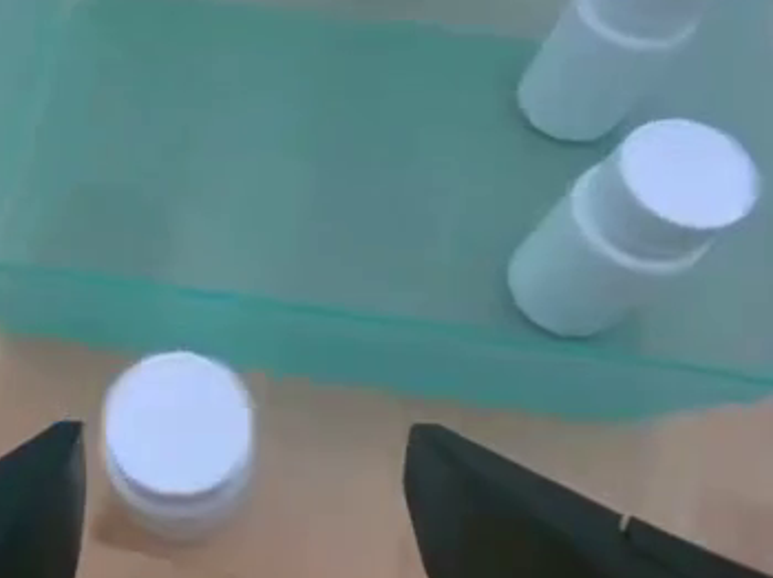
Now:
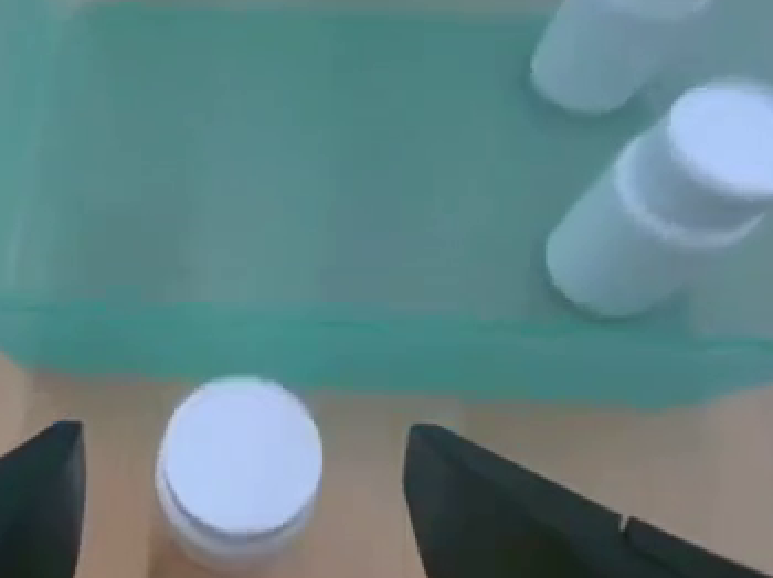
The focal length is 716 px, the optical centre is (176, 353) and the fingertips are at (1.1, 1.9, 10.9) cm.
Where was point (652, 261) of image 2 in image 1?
[604, 284]
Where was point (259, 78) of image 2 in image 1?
[254, 77]
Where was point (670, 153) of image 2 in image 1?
[622, 184]
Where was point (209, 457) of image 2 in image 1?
[148, 424]
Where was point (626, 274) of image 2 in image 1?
[578, 295]
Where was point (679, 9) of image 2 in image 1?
[658, 47]
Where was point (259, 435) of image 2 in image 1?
[194, 406]
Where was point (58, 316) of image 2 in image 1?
[24, 280]
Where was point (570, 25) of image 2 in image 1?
[557, 54]
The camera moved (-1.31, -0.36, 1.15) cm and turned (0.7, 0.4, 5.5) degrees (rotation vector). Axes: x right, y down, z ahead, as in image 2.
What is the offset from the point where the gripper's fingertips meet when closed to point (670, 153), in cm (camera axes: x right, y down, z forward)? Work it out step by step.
In image 1: (622, 184)
Lens distortion: small
Corrected for the turn = (622, 184) rotated by (-0.7, -0.4, -5.5) degrees = (596, 153)
Disparity in x = 596 - 670 = -74 px
Pixels from centre = 596 - 176 = 420 px
Depth = (focal length * move right - pixels from centre * move ahead) / disparity = (716 * (-1.31) - 420 * 1.15) / (-74) = (-937.96 - 483) / (-74) = -1420.96 / (-74) = 19.2 cm
Right of the camera: about 13.4 cm
Down from the camera: about -5.4 cm
From the fingertips = (right, down, depth) - fingertips = (13.4, -5.4, 19.2) - (1.1, 1.9, 10.9) = (12.3, -7.3, 8.3) cm
Between the fingers? no
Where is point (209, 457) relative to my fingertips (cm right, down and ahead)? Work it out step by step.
In image 1: (148, 424)
Lens distortion: small
Corrected for the turn = (148, 424) rotated by (-0.7, -0.4, -5.5) degrees = (150, 435)
Disparity in x = 150 - 209 = -59 px
Pixels from centre = 150 - 176 = -26 px
Depth = (focal length * move right - pixels from centre * move ahead) / disparity = (716 * (-1.31) - (-26) * 1.15) / (-59) = (-937.96 - (-29.9)) / (-59) = -908.06 / (-59) = 15.4 cm
Right of the camera = (x - centre x) * depth / focal length = (209 - 176) * 15.4 / 716 = 0.7 cm
Down from the camera = (y - centre y) * depth / focal length = (457 - 353) * 15.4 / 716 = 2.2 cm
From the fingertips = (right, down, depth) - fingertips = (0.7, 2.2, 15.4) - (1.1, 1.9, 10.9) = (-0.4, 0.3, 4.5) cm
Between the fingers? no
